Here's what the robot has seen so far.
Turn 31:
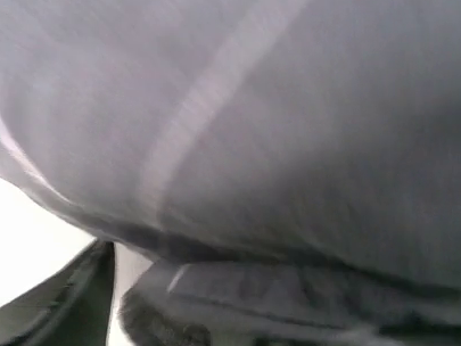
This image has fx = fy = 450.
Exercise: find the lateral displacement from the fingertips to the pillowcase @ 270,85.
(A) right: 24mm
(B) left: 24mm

(A)

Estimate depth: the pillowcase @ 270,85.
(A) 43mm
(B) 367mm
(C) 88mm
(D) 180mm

(C)

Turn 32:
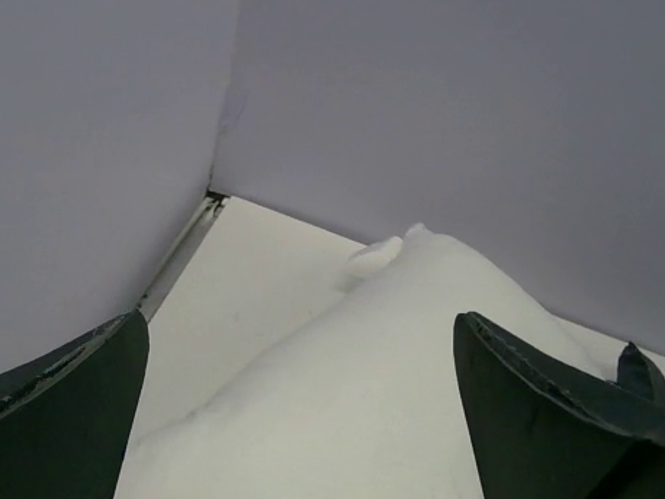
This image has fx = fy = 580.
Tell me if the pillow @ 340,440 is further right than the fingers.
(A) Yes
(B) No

(A)

